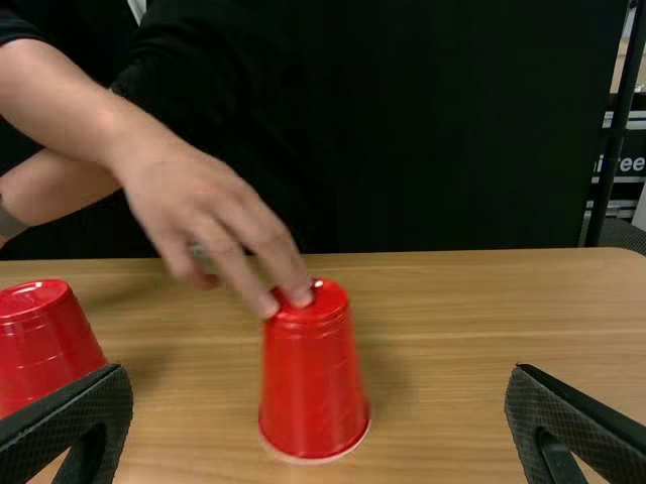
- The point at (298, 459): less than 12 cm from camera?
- Nope
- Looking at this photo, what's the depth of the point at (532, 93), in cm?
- ~86.6 cm
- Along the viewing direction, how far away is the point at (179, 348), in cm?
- ~42.6 cm
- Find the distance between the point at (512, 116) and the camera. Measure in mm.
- ~880 mm
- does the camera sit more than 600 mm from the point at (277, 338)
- Nope
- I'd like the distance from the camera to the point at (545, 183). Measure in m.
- ~0.957 m
